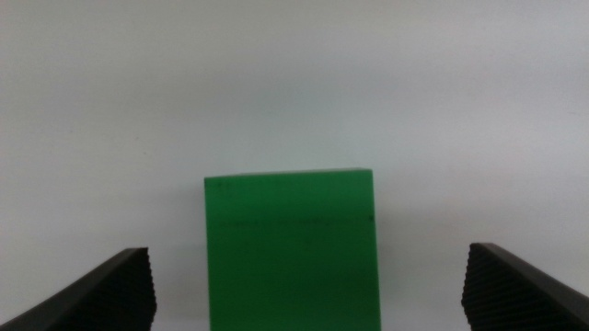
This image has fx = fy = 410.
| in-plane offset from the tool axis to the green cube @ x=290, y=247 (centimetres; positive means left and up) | 0.7, 1.0 |
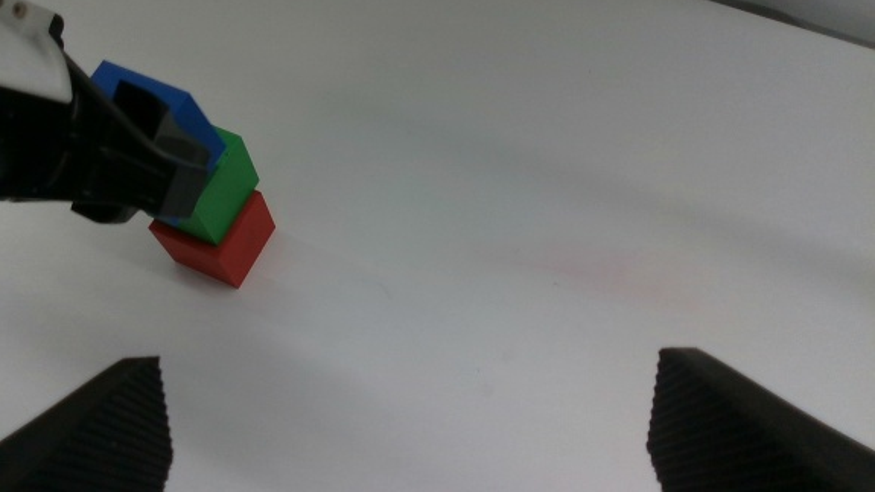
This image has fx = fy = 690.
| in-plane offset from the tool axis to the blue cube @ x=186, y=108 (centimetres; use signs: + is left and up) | 10.6, 0.7 |
